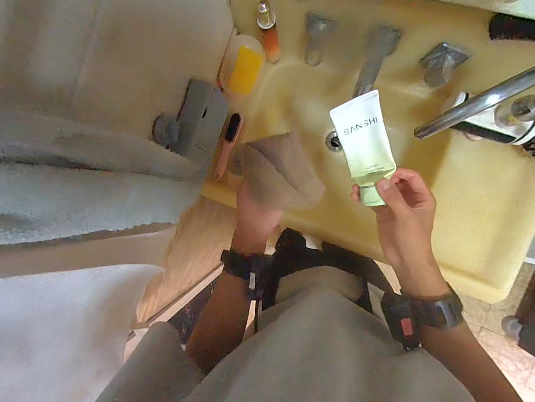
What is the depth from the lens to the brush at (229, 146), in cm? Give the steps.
Edges: (239, 113), (214, 178)
Physical size across the view ≈ 19.1 cm
Size in pixels = √((239 − 214)² + (178 − 113)²) = 70 px
Focal length ≈ 230 px
Depth = focal length × physical size / size in pixels = 230 × 19.1 / 70 = 62.8 cm
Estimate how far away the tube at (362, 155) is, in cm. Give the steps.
Edges: (349, 100), (385, 204)
Physical size across the view ≈ 14.7 cm
Size in pixels = √((385 − 349)² + (204 − 100)²) = 110 px
Depth = focal length × physical size / size in pixels = 230 × 14.7 / 110 = 30.7 cm
